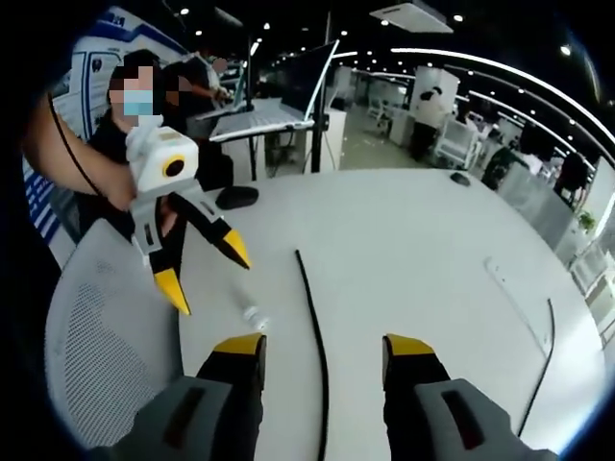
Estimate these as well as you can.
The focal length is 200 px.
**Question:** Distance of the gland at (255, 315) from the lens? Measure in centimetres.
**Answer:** 25

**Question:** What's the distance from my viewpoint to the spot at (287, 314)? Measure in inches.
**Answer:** 10

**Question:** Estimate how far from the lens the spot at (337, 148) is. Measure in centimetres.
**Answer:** 185

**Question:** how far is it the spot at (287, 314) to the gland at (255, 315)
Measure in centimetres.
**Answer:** 4

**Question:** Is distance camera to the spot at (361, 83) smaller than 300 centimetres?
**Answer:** No

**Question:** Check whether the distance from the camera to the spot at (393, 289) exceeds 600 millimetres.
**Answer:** No

